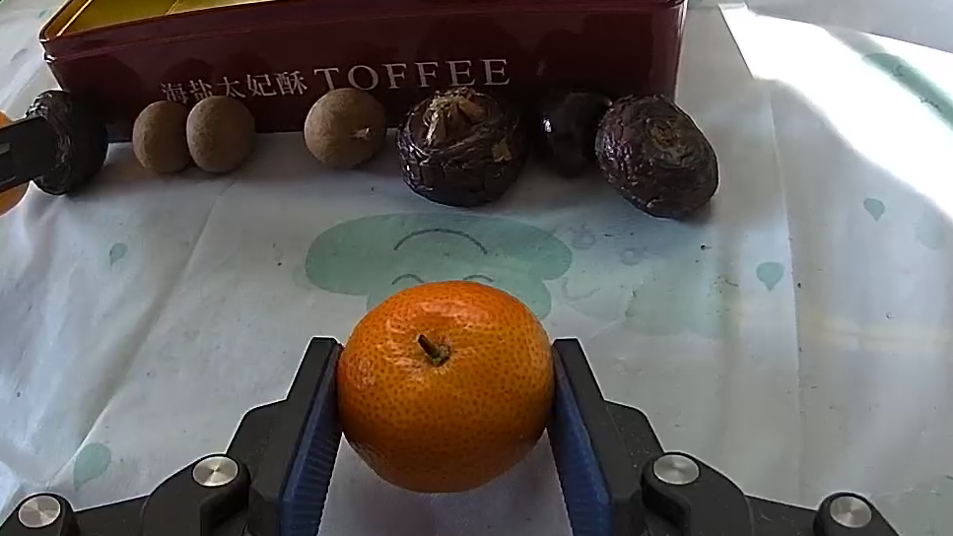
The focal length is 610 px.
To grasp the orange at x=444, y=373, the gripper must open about 38 mm.
